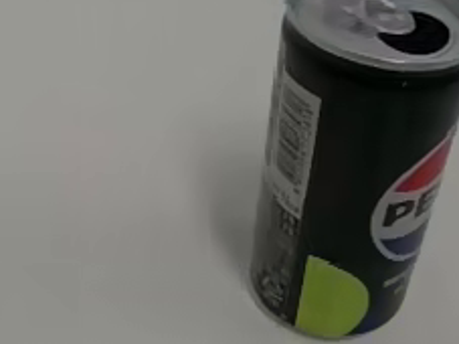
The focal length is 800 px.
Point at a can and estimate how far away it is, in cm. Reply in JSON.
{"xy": [369, 90], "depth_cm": 19.3}
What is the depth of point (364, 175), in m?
0.208
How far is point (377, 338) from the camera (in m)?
0.250
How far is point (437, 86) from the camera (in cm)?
19.5
